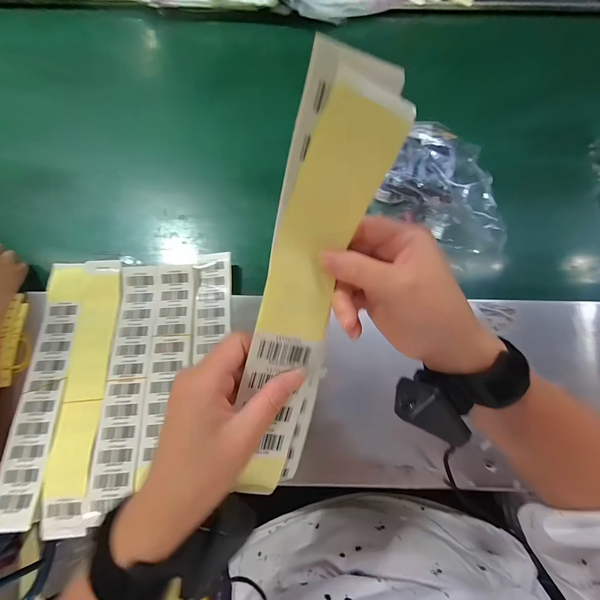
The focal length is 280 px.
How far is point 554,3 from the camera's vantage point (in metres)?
0.690

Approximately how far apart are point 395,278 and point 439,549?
0.332 metres

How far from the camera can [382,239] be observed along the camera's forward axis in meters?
0.198

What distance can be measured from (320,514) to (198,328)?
29.5 cm

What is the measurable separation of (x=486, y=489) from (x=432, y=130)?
54.5 cm

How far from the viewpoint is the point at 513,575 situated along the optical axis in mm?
325

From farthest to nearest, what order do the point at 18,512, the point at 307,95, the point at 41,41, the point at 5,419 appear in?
the point at 41,41 > the point at 5,419 > the point at 18,512 > the point at 307,95

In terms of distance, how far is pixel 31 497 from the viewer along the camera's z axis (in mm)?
324

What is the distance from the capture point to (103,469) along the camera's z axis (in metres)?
0.336

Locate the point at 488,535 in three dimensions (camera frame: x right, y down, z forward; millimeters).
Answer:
(237, 298, 356)

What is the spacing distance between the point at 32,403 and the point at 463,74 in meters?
1.189

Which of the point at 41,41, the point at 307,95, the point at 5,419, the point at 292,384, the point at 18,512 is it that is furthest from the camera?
the point at 41,41

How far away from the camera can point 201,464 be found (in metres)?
0.177

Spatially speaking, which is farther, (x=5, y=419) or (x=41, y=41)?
(x=41, y=41)

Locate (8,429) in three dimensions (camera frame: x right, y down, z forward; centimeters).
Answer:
(-36.1, 16.1, 35.0)

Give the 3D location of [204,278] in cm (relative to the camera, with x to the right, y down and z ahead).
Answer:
(-14.5, -3.3, 42.8)

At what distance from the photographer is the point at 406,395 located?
21.0 cm

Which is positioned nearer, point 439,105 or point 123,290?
point 123,290

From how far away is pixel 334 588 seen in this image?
27.6 cm

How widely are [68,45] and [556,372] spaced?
149.0 cm

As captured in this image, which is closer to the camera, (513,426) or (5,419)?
(513,426)

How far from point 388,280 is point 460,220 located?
0.345m

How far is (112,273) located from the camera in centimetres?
41.2
